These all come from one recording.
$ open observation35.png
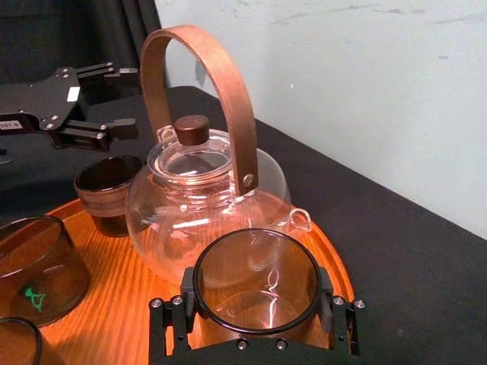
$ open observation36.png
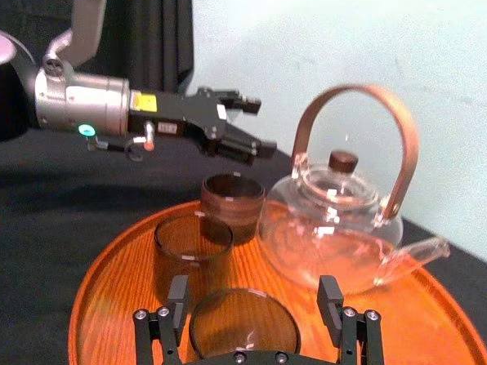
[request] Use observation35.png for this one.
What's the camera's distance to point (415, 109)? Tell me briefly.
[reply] About 31.0 cm.
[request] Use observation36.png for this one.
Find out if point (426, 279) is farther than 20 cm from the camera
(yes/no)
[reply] yes
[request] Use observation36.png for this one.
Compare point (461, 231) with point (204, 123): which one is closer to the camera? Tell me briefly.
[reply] The nearer one is point (204, 123).
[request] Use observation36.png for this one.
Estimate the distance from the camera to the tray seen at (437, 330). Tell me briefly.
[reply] About 28.4 cm.
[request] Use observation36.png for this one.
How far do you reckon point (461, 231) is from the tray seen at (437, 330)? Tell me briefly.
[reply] They're about 21.8 cm apart.
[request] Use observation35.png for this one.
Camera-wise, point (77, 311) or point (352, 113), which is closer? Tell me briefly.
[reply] Should be point (77, 311).
